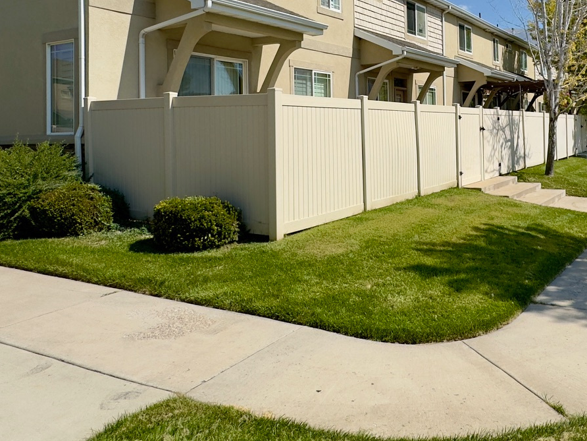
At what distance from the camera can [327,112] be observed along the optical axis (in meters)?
8.57

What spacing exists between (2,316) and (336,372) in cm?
371

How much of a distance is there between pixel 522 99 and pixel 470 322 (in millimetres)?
21906

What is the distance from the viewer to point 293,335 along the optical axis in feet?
16.6

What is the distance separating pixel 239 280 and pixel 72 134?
19.8 ft

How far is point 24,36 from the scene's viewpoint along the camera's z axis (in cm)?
1157

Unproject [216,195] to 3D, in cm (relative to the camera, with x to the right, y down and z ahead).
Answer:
(-109, -49, 889)

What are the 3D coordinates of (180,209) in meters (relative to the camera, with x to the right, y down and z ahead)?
(-1.44, -0.25, 7.99)

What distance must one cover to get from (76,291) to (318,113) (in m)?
3.95

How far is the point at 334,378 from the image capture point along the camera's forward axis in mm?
4183

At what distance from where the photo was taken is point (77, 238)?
9300mm

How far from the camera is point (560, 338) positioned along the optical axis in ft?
14.8

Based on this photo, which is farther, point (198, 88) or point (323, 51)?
point (323, 51)

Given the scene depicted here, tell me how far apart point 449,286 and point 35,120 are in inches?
362

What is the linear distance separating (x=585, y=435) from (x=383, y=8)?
15846 mm

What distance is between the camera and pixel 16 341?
556cm

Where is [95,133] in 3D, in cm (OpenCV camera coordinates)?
(-342, -172, 1056)

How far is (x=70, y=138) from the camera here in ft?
36.1

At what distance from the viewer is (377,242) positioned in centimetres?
772

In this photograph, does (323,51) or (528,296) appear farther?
(323,51)

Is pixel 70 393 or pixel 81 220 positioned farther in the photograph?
pixel 81 220

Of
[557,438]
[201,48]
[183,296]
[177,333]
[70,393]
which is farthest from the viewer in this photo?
[201,48]

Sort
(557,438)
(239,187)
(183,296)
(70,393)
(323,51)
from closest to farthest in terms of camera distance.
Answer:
1. (557,438)
2. (70,393)
3. (183,296)
4. (239,187)
5. (323,51)
